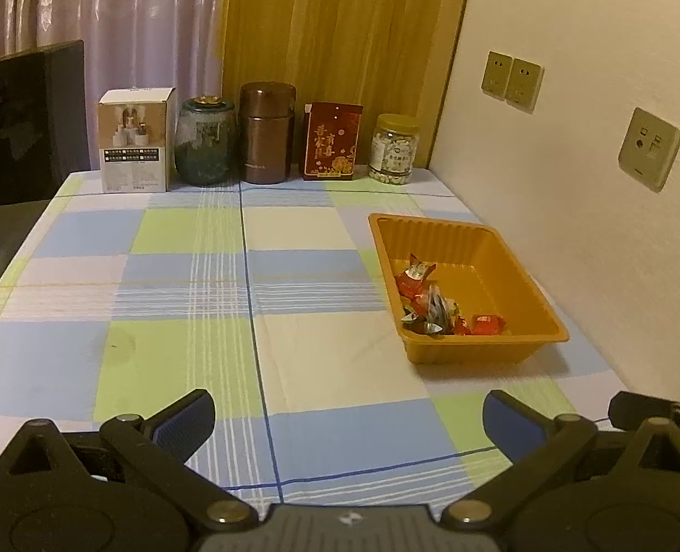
What is the distance between the camera and the checked tablecloth at [184, 298]?
Options: 19.9 cm | 78.8 cm | 31.5 cm | 49.8 cm

49.8 cm

Estimate the distance between the camera and pixel [203, 67].
Options: 30.0 cm | 300.5 cm | 139.4 cm | 64.6 cm

139.4 cm

Quick one: depth of pixel [331, 5]?
Options: 113.5 cm | 70.6 cm | 43.9 cm

70.6 cm

